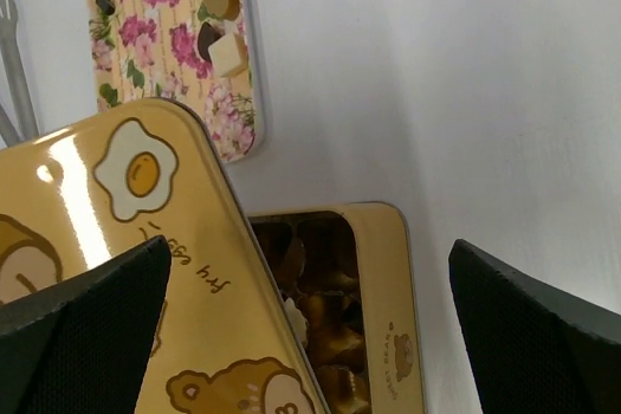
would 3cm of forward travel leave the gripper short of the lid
no
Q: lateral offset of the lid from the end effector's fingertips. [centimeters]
left 9.8cm
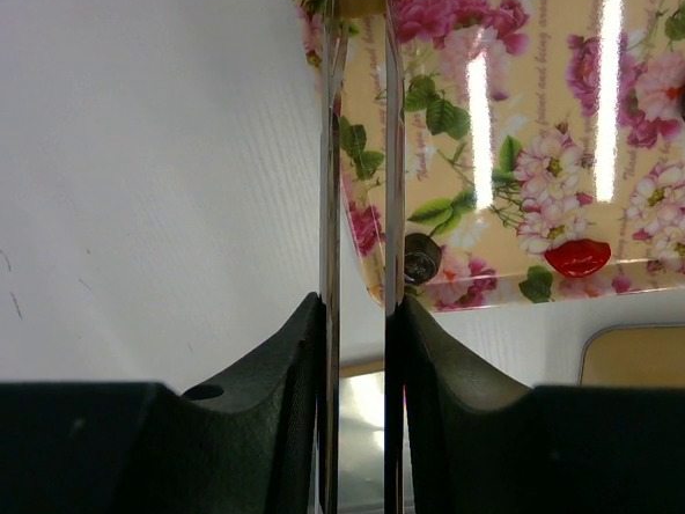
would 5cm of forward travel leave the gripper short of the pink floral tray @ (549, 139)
yes
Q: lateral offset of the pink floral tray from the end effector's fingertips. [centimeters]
right 9.0cm
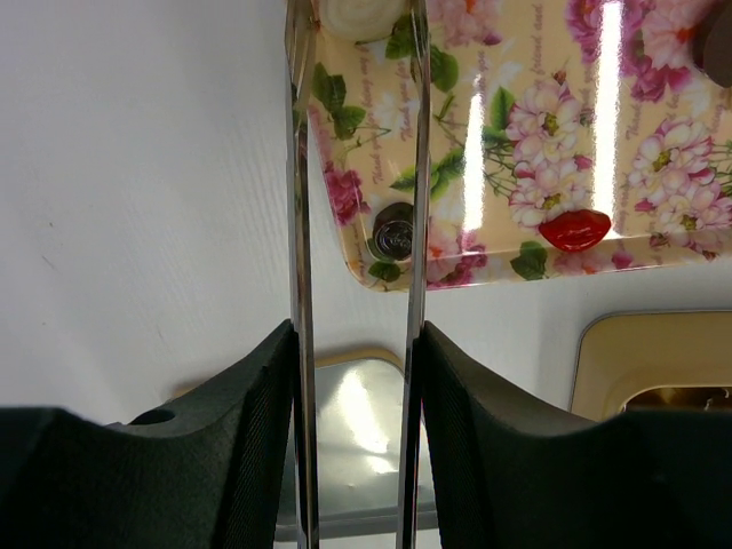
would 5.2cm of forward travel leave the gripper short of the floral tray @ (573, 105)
yes
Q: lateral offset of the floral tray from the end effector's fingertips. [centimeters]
right 9.6cm
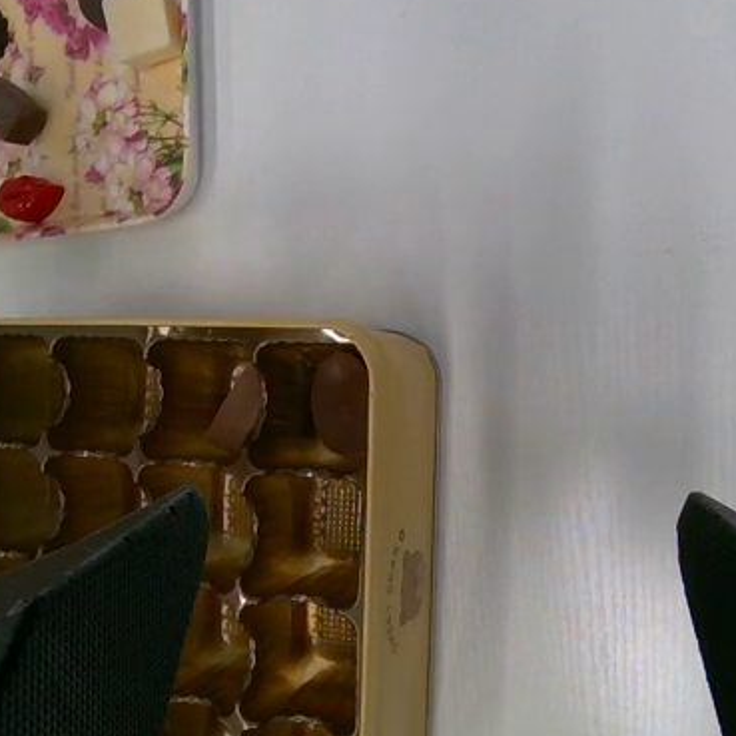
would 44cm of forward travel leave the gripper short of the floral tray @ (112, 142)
no
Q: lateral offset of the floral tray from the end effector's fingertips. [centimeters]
left 14.4cm
